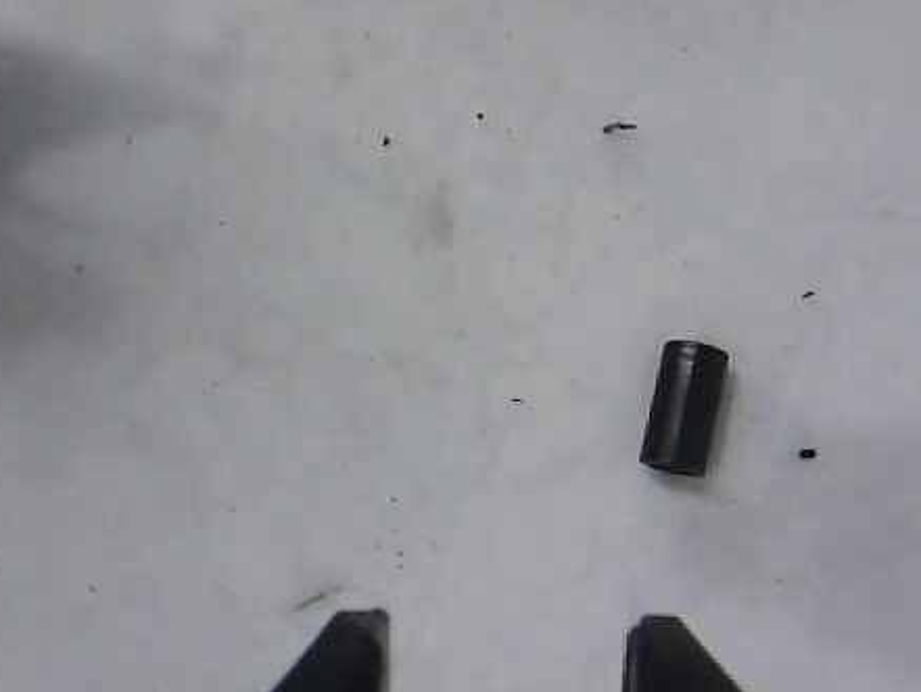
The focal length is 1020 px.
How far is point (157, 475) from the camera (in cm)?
30.7
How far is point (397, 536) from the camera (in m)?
0.294
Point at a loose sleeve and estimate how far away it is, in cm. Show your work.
Position in the image: (686, 404)
Endpoints: (672, 472), (699, 341)
Apparent span = √((699 - 672)² + (472 - 341)²) = 134 px
Real span ≈ 3.6 cm
Distance = focal length × real span / apparent span = 1020 × 3.6 / 134 = 27.4 cm
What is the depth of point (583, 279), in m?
0.302
